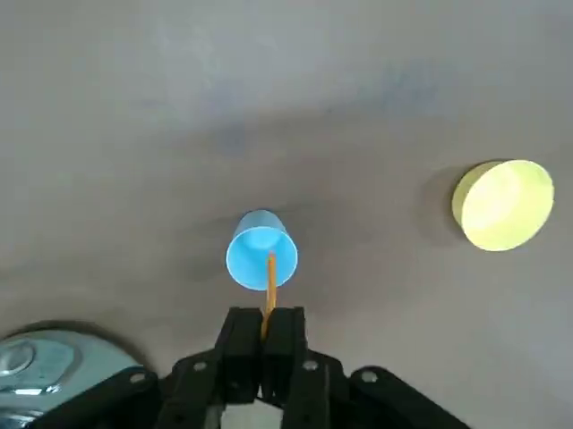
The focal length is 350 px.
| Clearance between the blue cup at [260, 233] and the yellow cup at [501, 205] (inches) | 8.1 |
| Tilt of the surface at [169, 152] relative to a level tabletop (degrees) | 0 |
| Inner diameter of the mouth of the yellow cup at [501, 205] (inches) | 4.4 |
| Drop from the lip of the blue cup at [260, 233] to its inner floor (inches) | 3.0 |
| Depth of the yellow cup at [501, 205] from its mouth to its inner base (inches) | 1.7 |
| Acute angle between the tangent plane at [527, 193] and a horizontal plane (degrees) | 65 |
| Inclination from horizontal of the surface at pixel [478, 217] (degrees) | 13 |
